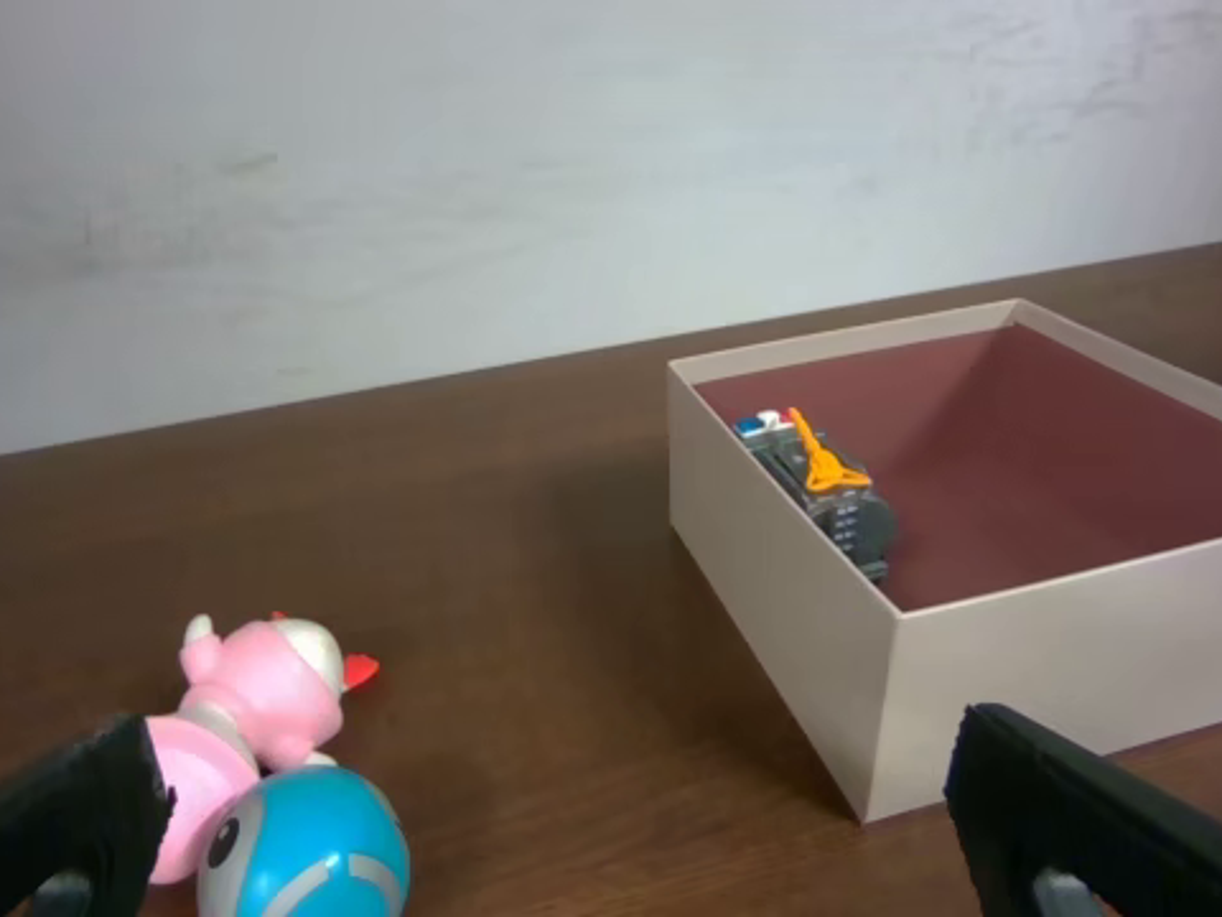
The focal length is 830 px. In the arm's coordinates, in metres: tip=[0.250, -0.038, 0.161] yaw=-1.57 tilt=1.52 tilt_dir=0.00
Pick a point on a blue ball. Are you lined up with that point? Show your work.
Blue ball: at (304, 852)
Spot straight below the gripper: below the picture
Error right in the picture ≈ -0.079 m
Error up in the picture ≈ 0.074 m
Picture right, in the arm's axes = (cos(yaw), sin(yaw)) = (cos(-1.57), sin(-1.57)) = (0.001, -1.000)
Picture up, in the arm's axes = (-sin(yaw), cos(yaw)) = (1.000, 0.001)
Move = error right × picture right + error up × picture up = -0.079 × (0.001, -1.000) + 0.074 × (1.000, 0.001) = (0.074, 0.079) m
New position = tip + move = (0.250, -0.038) + (0.074, 0.079) = (0.324, 0.041) m
Length of the move = √(0.074² + 0.079²) = 0.108 m
Lined up (within 0.02 m)? 0.108 ≥ 0.02, so no
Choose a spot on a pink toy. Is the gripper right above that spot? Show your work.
Pink toy: at (271, 676)
Spot straight below the gripper: below the picture
Error right in the picture ≈ -0.119 m
Error up in the picture ≈ 0.159 m
Picture right, in the arm's axes = (cos(yaw), sin(yaw)) = (cos(-1.57), sin(-1.57)) = (0.001, -1.000)
Picture up, in the arm's axes = (-sin(yaw), cos(yaw)) = (1.000, 0.001)
Move = error right × picture right + error up × picture up = -0.119 × (0.001, -1.000) + 0.159 × (1.000, 0.001) = (0.159, 0.119) m
New position = tip + move = (0.250, -0.038) + (0.159, 0.119) = (0.409, 0.081) m
Length of the move = √(0.159² + 0.119²) = 0.199 m
Lined up (within 0.02 m)? 0.199 ≥ 0.02, so no
